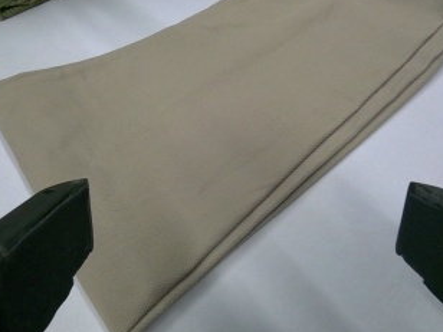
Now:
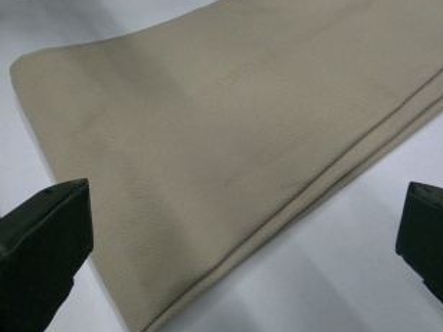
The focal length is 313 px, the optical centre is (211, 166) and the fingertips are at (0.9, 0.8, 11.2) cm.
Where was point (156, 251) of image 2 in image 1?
[135, 259]
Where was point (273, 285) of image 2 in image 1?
[248, 283]
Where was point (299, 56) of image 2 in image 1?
[265, 68]
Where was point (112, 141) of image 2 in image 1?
[91, 157]
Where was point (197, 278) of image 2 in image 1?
[175, 281]
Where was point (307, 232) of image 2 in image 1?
[280, 230]
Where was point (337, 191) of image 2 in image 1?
[304, 191]
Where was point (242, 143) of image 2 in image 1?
[213, 151]
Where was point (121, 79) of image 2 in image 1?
[97, 98]
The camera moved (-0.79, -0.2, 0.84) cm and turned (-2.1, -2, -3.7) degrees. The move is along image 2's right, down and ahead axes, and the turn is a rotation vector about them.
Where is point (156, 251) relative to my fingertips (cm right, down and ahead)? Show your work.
In image 1: (135, 259)
Lens distortion: small, but the parallax is too slight for a reliable depth
Depth by eye ≈ 13.3 cm
Right of the camera = (x − centre x) × depth / focal length = (156 − 211) × 13.3 / 313 = -2.3 cm
Down from the camera = (y − centre y) × depth / focal length = (251 − 166) × 13.3 / 313 = 3.6 cm
Offset = (right, down, depth) − fingertips = (-2.3, 3.6, 13.3) − (0.9, 0.8, 11.2) = (-3.2, 2.8, 2.1) cm
Between the fingers? no
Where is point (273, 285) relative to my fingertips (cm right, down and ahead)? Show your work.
In image 1: (248, 283)
Lens distortion: small
With the camera's turn undone = (248, 283) rotated by (2.1, 2, 3.7) degrees = (251, 273)
Disparity in x = 251 − 273 = -22 px
Pixels from centre = 251 − 211 = 40 px
Depth = (focal length × move right − pixels from centre × move ahead) / disparity = (313 × (-0.79) − 40 × 0.84) / (-22) = (-247.27 − 33.6) / (-22) = -280.87 / (-22) = 12.8 cm
Right of the camera = (x − centre x) × depth / focal length = (273 − 211) × 12.8 / 313 = 2.5 cm
Down from the camera = (y − centre y) × depth / focal length = (285 − 166) × 12.8 / 313 = 4.9 cm
Offset = (right, down, depth) − fingertips = (2.5, 4.9, 12.8) − (0.9, 0.8, 11.2) = (1.6, 4.1, 1.6) cm
Between the fingers? no
